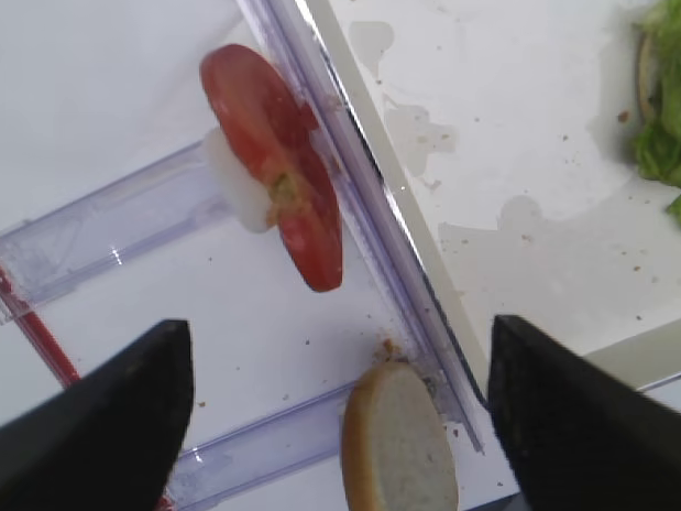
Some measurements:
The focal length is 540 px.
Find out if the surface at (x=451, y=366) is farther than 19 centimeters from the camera yes
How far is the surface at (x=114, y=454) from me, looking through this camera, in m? 0.084 meters
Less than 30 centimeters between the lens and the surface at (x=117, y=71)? yes
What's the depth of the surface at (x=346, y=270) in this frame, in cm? 25.2 centimeters
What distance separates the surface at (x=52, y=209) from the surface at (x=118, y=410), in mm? 188 millimeters
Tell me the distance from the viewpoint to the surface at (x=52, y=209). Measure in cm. 24.2 centimeters
